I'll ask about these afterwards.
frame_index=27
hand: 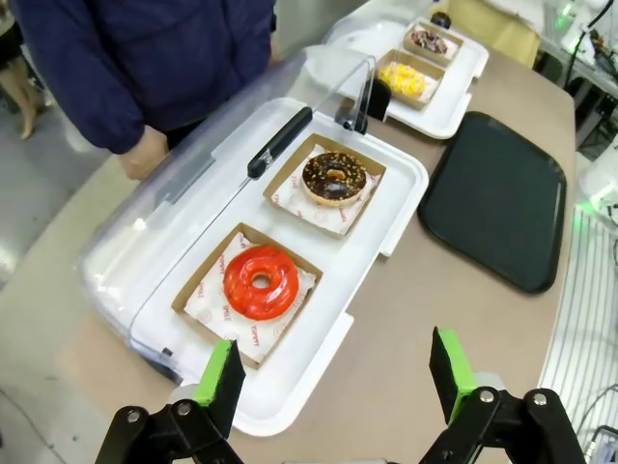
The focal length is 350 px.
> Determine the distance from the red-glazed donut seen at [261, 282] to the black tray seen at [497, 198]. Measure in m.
0.422
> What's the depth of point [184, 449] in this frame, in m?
0.088
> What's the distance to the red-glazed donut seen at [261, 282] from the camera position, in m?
0.429
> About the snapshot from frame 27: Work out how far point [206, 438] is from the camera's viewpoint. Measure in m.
0.083
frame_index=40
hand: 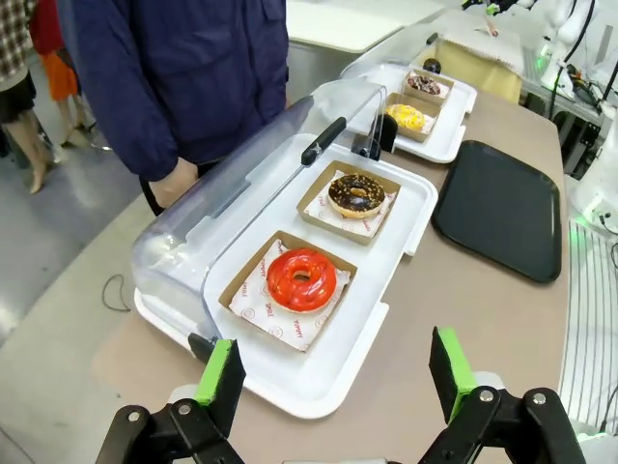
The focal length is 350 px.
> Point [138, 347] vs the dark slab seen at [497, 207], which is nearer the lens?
point [138, 347]
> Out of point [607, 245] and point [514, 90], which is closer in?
point [607, 245]
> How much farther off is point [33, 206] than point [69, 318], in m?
0.477
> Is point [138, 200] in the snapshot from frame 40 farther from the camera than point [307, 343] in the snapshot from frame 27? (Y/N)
Y
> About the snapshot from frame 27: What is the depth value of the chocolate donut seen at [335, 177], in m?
0.505
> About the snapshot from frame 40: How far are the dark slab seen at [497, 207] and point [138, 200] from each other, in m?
1.776
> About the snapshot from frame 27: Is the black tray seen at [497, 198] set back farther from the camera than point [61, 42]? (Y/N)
Y
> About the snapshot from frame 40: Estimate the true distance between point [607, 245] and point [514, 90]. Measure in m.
1.106
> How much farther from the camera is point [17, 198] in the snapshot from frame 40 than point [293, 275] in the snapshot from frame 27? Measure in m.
1.397
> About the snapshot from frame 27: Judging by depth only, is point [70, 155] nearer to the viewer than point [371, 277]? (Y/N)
N
